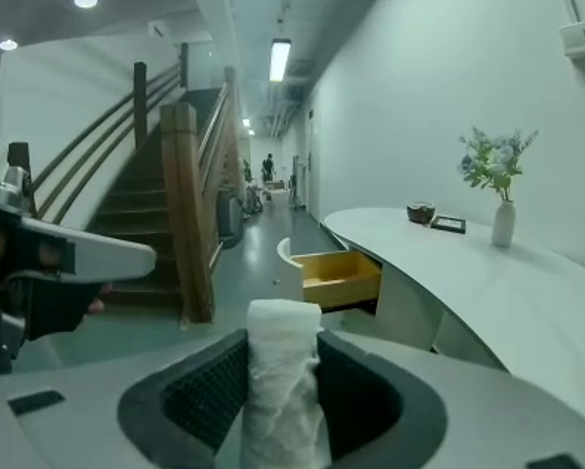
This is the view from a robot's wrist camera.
Which one is deeper in the image, pixel 261,99 or pixel 335,40?
=> pixel 261,99
2 m — is pixel 190,176 closer than that to the camera? True or false?
=> true
What's the spatial distance between pixel 257,34 and pixel 261,99, in metres?
=> 1.97 m
